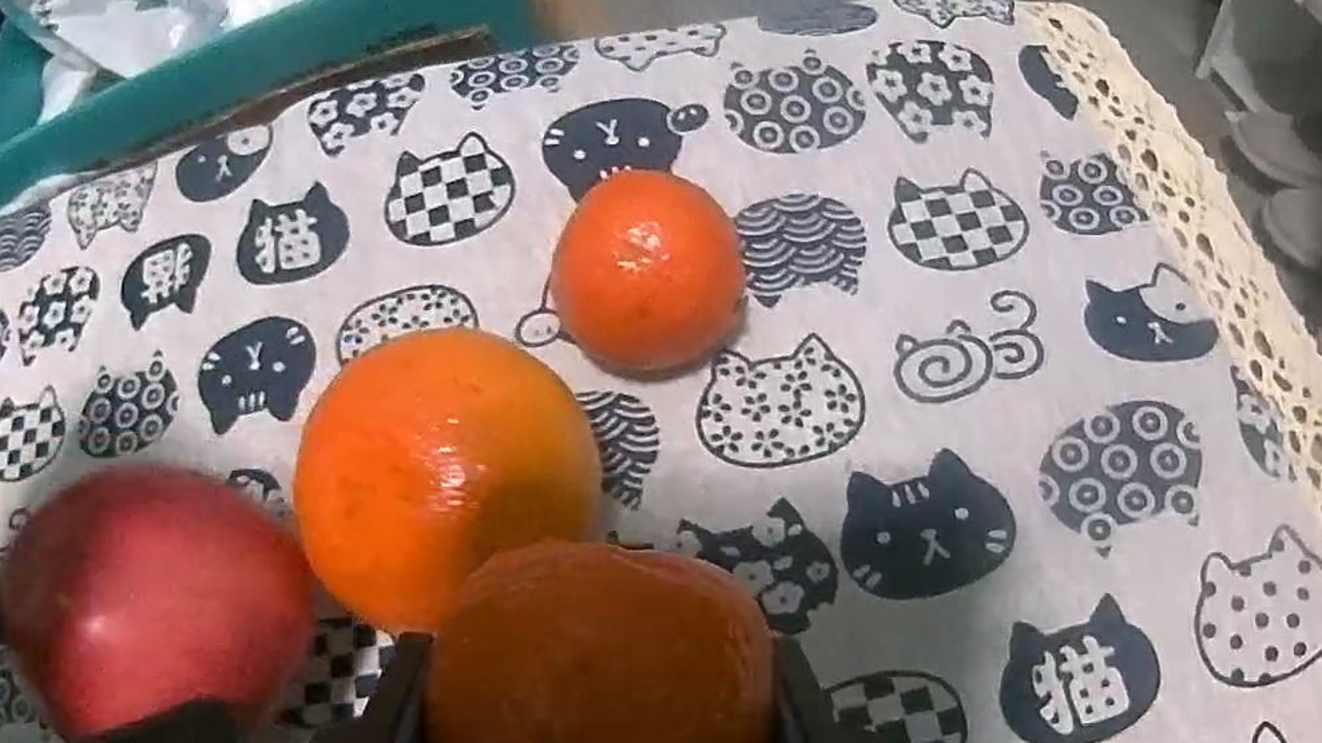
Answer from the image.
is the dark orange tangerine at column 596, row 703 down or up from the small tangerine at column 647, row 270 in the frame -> down
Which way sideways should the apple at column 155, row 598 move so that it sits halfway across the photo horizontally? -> right
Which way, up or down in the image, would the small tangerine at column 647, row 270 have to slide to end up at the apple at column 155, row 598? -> down
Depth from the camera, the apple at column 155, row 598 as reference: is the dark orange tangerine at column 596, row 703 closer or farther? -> closer
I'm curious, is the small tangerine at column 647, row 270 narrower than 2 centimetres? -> No.
